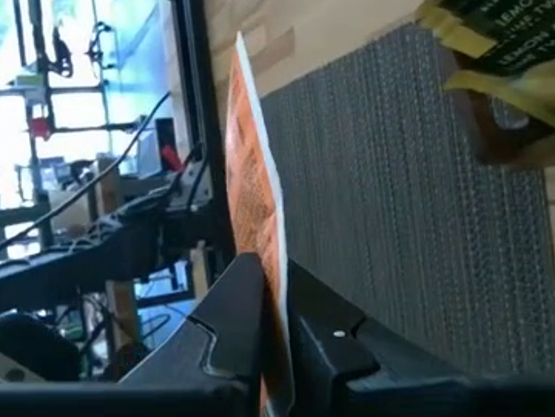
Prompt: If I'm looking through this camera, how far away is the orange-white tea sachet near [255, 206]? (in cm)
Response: Around 10.7 cm

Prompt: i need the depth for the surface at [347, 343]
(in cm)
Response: Around 6.9 cm

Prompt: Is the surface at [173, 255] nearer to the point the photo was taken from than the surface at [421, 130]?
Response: No

